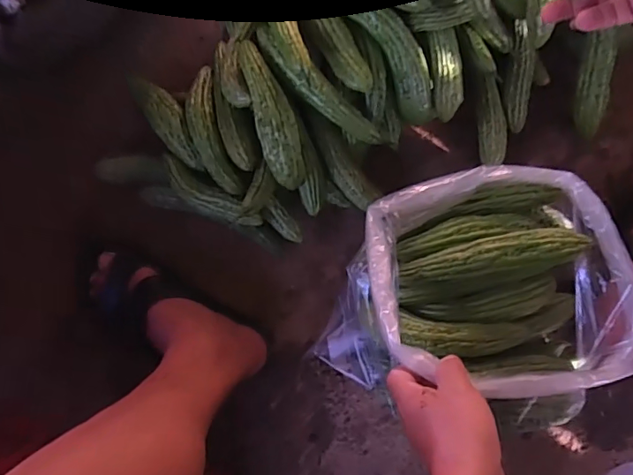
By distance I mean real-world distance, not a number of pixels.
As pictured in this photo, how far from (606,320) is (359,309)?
0.27 meters

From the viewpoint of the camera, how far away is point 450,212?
558 mm

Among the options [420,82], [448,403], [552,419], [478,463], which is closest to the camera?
[478,463]

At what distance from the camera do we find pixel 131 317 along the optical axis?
2.057 ft

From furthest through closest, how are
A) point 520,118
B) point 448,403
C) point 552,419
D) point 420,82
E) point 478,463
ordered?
point 520,118, point 420,82, point 552,419, point 448,403, point 478,463

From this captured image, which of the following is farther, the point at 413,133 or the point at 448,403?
the point at 413,133

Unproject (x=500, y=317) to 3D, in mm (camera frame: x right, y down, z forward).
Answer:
(202, 88, 541)

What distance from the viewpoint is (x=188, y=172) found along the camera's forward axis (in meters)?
0.63

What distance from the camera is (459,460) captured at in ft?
1.18

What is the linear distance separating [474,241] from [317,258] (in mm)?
224

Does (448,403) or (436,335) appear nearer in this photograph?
(448,403)

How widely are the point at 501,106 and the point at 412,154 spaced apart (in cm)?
13.3

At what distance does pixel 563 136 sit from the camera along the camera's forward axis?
687mm

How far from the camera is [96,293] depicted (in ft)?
2.22

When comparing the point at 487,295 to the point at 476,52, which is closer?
the point at 487,295

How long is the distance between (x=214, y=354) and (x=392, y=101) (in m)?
0.36

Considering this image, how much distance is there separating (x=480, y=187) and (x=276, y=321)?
0.31m

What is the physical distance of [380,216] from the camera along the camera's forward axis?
1.800 ft

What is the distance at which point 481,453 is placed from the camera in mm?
361

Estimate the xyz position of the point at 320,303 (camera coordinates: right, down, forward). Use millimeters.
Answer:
(6, 88, 675)

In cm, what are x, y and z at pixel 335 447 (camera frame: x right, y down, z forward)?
(2.5, 27.5, 65.7)

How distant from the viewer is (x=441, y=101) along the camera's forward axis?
60.4cm

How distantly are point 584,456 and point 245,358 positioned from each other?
1.511ft
